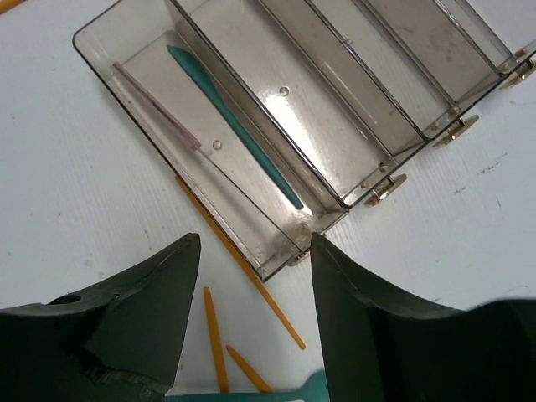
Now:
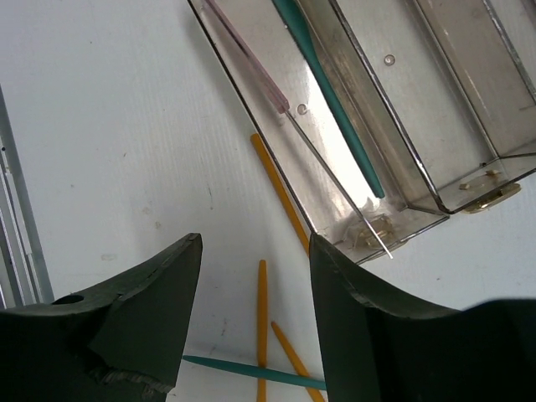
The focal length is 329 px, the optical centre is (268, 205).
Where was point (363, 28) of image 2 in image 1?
[257, 69]
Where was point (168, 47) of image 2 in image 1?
[87, 111]
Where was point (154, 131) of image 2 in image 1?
[85, 187]
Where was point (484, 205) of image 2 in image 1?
[382, 196]
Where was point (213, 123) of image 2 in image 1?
[139, 171]
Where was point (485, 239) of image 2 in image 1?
[399, 228]
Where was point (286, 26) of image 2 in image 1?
[190, 77]
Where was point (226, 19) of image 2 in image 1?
[136, 79]
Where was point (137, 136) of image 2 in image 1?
[69, 194]
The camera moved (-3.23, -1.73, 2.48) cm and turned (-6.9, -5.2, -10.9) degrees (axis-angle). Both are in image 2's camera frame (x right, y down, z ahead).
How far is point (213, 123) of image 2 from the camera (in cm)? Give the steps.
Same point in image 1: (139, 171)
Lens distortion: small
Corrected for the turn = (139, 171) rotated by (6.9, 5.2, 10.9) degrees = (182, 111)
Disparity in x = 182 - 213 = -31 px
Pixels from centre = 182 - 268 = -86 px
Depth = (focal length × move right - pixels from centre × move ahead) / disparity = (329 × (-3.23) - (-86) × 2.48) / (-31) = (-1062.67 - (-213.28)) / (-31) = -849.39 / (-31) = 27.4 cm
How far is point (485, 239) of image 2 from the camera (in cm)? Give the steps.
Same point in image 1: (399, 228)
Lens distortion: small
Corrected for the turn = (399, 228) rotated by (6.9, 5.2, 10.9) degrees = (431, 217)
Disparity in x = 431 - 485 = -54 px
Pixels from centre = 431 - 268 = 163 px
Depth = (focal length × move right - pixels from centre × move ahead) / disparity = (329 × (-3.23) - 163 × 2.48) / (-54) = (-1062.67 - 404.24) / (-54) = -1466.91 / (-54) = 27.2 cm
